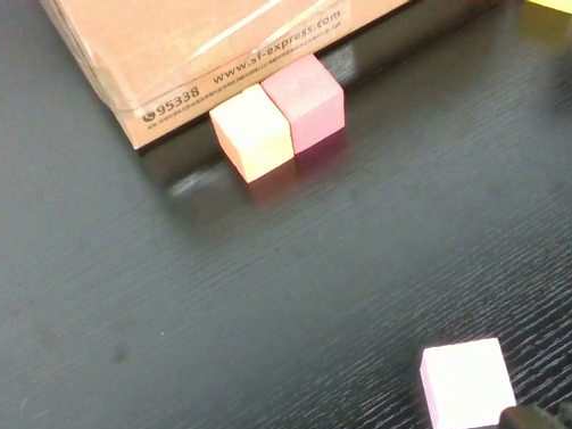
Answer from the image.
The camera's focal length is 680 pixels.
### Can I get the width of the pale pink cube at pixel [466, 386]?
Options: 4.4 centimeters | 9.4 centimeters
4.4 centimeters

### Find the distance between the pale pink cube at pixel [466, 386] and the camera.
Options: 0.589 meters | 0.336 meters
0.336 meters

